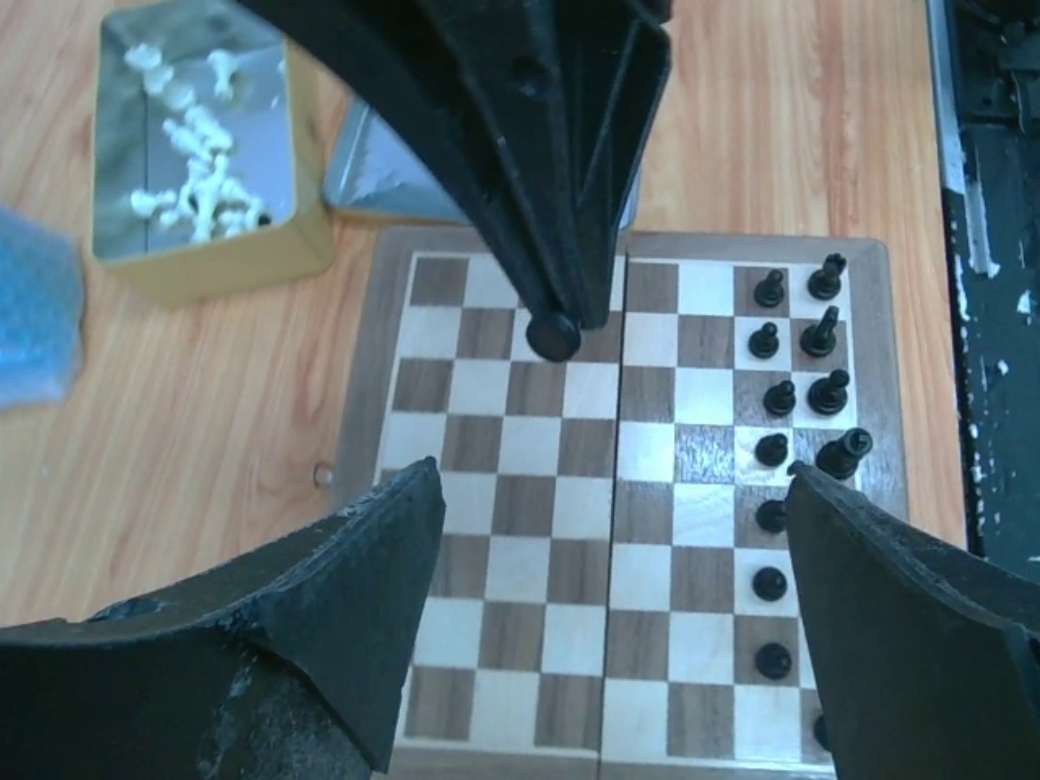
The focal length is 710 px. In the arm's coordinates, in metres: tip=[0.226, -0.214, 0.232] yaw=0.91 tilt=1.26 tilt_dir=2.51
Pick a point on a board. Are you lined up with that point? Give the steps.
Board: at (600, 624)
Where the gripper would land if lowered straight down: (645, 582)
Error right in the image ~ -0.021 m
Error up in the image ~ -0.019 m
Image right, in the arm's axes = (cos(yaw), sin(yaw)) = (cos(0.91), sin(0.91)) = (0.614, 0.790)
Image up, in the arm's axes = (-sin(yaw), cos(yaw)) = (-0.790, 0.614)
Move = error right * image right + error up * image up = -0.021 * (0.614, 0.790) + (-0.019) * (-0.790, 0.614) = (0.002, -0.028) m
New position = tip + move = (0.226, -0.214) + (0.002, -0.028) = (0.228, -0.242) m
Length of the move = sqrt(0.002**2 + (-0.028)**2) = 0.028 m
Lined up (within 0.02 m)? 0.028 >= 0.02, so no
